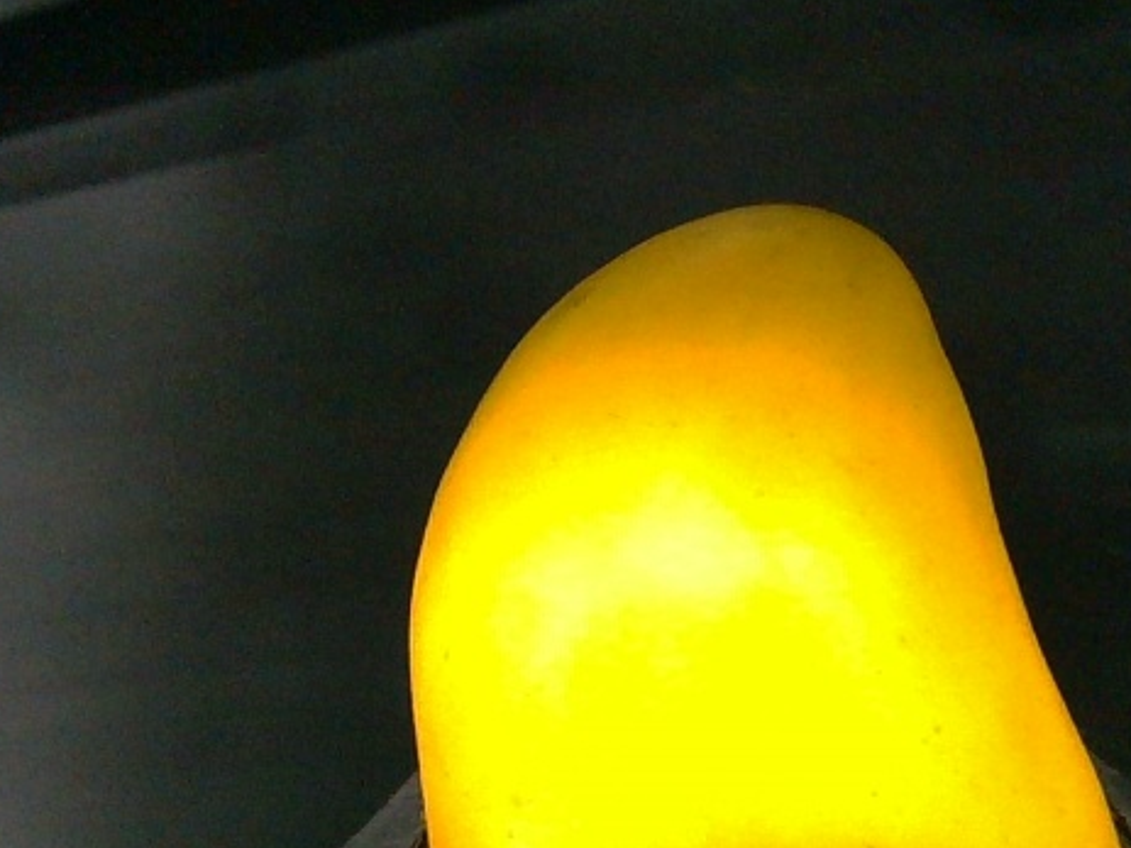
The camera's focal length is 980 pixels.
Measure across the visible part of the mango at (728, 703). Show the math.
Physical size: about 5.1 cm
Edge pixels: (420, 750), (1043, 655)
Apparent size = sqrt((1043 - 420)^2 + (750 - 655)^2) = 630 px
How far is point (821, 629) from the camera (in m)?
0.069
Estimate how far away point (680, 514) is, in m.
0.071
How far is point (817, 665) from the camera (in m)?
0.069
